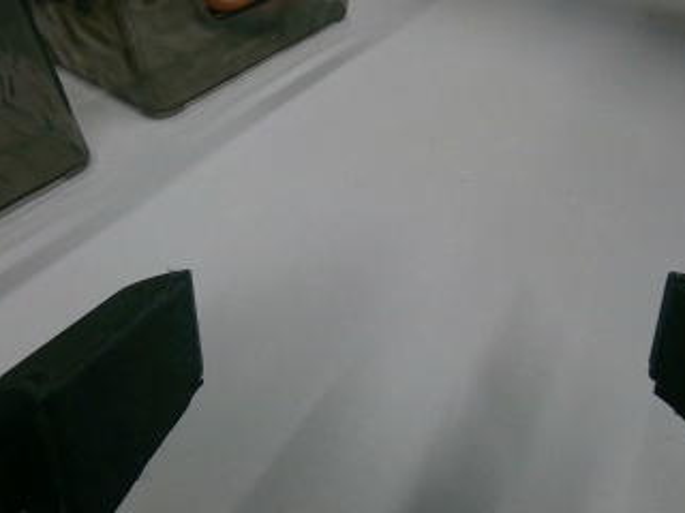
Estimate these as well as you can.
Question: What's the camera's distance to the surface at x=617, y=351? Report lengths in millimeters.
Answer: About 154 millimeters from the camera.

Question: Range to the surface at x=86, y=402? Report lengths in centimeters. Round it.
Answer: The surface at x=86, y=402 sits about 6 centimeters away.

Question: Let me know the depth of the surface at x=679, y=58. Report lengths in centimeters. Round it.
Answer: Somewhere near 29 centimeters.

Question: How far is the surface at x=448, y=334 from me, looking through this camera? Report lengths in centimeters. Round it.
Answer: It's 15 centimeters away.

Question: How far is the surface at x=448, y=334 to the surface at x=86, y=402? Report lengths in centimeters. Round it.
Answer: Roughly 11 centimeters in a straight line.

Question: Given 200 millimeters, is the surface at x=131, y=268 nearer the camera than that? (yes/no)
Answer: Yes

